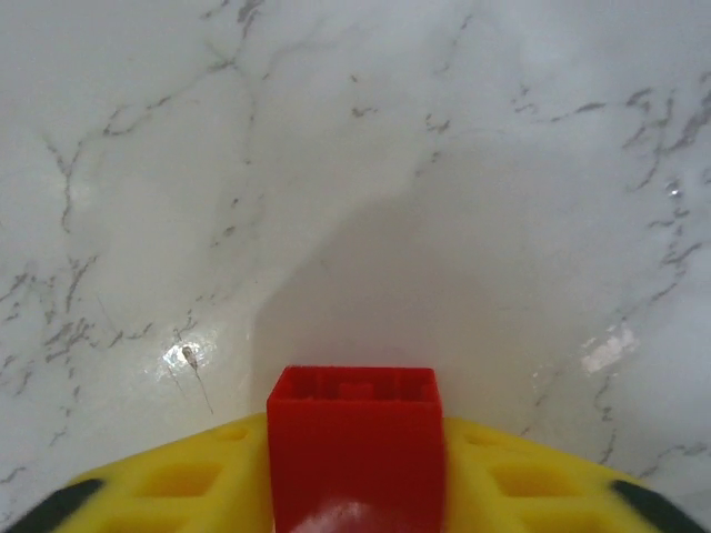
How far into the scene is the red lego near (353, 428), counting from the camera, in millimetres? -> 76mm
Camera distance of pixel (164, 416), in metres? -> 0.099m
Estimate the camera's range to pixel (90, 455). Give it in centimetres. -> 10.3cm
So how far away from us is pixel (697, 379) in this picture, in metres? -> 0.085m
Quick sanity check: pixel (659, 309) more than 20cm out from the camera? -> no
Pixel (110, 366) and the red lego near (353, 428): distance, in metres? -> 0.059m
